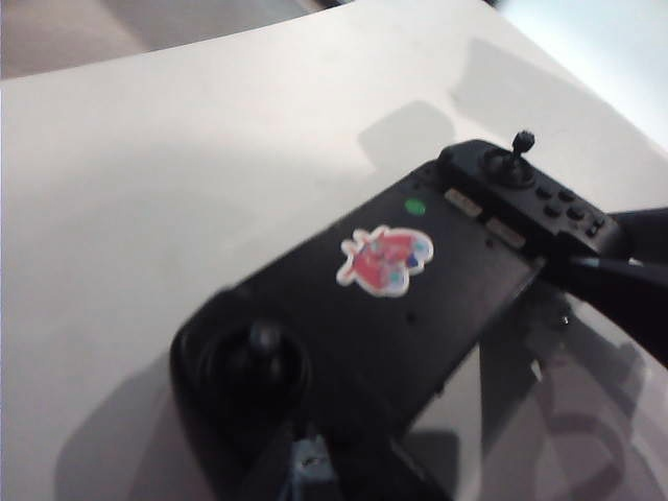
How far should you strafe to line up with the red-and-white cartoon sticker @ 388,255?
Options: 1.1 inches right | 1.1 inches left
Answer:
1.1 inches right
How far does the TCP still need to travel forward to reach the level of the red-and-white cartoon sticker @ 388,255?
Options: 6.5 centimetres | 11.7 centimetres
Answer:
11.7 centimetres
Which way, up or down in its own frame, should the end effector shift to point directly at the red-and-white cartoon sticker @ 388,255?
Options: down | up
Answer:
down
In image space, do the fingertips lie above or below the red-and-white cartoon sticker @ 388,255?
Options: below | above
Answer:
below
